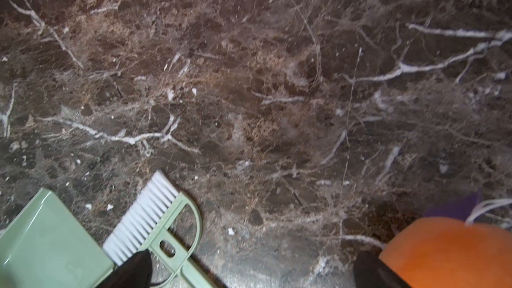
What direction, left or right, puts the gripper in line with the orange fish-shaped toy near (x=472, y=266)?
right
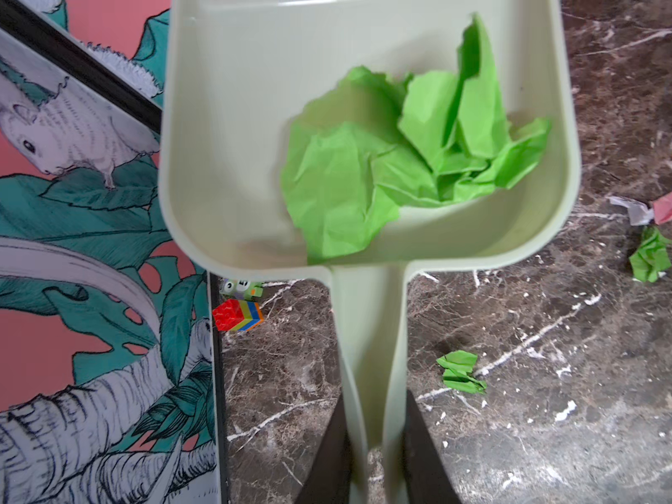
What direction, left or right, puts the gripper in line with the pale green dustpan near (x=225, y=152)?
left
